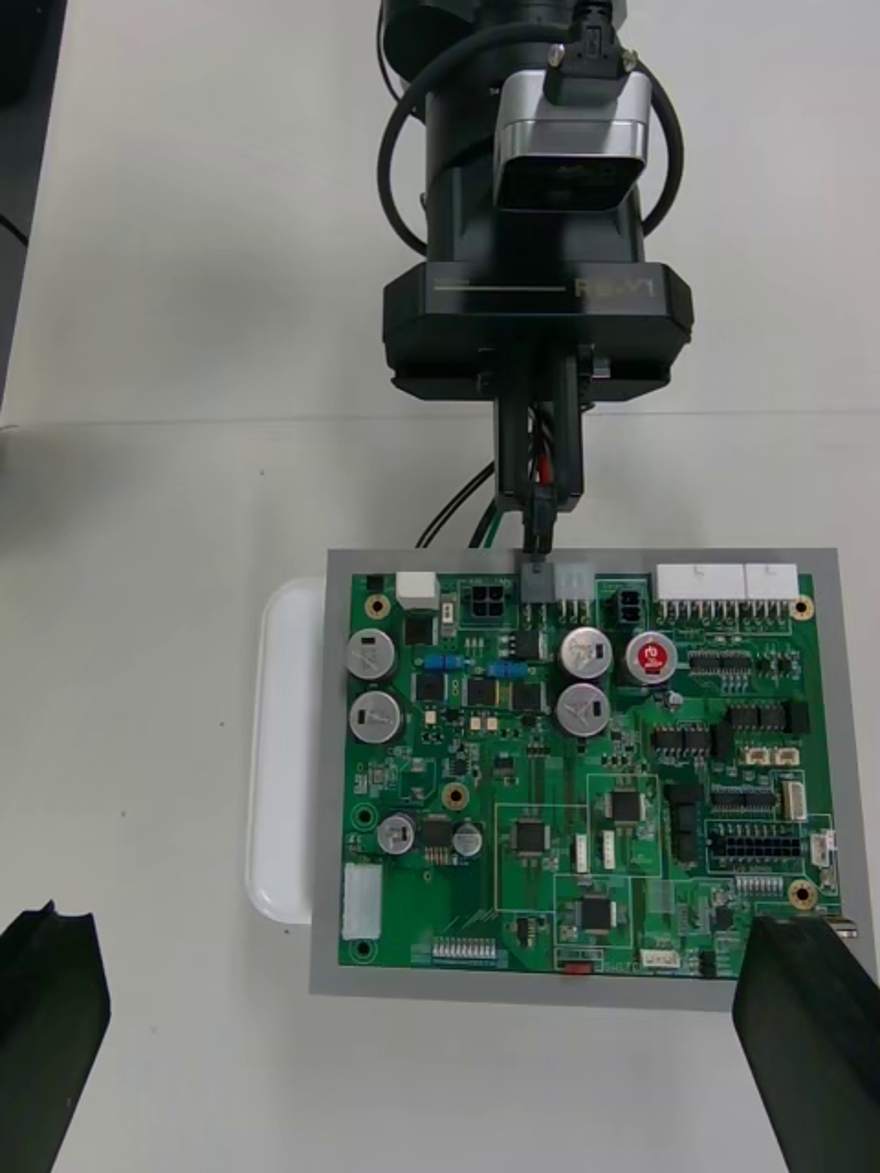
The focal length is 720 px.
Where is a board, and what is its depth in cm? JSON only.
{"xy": [475, 809], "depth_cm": 25.5}
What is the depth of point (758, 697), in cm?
25.3
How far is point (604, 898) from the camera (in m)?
0.246
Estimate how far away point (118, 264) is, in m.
0.497
